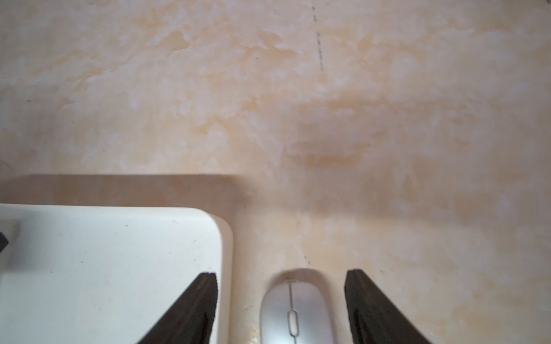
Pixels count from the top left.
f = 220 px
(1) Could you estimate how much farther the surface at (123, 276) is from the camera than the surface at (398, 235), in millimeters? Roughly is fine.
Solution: Around 28 millimetres.
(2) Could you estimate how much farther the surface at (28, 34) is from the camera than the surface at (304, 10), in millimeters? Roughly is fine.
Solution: Around 58 millimetres.
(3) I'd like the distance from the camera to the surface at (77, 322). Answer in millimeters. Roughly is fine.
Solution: Around 210 millimetres.
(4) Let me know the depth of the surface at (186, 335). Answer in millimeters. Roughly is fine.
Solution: Around 70 millimetres.
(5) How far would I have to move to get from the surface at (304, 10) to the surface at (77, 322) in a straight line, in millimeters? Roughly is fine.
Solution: Around 372 millimetres.
